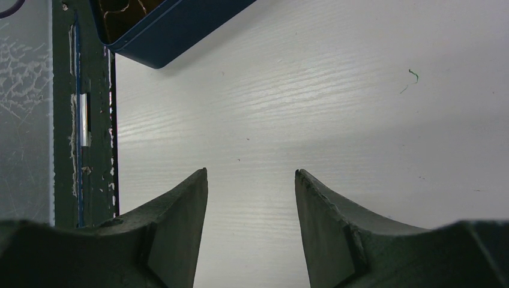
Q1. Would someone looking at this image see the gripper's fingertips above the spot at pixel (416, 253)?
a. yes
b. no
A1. a.

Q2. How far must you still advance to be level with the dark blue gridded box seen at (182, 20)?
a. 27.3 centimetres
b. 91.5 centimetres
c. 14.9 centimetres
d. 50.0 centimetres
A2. c.

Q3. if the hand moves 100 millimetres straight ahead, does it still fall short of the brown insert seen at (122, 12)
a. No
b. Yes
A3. b.

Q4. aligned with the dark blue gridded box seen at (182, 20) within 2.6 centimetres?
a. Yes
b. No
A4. b.

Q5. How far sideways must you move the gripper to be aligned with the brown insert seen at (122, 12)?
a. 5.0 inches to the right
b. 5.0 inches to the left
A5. b.

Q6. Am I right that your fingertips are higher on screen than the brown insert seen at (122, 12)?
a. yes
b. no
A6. b.

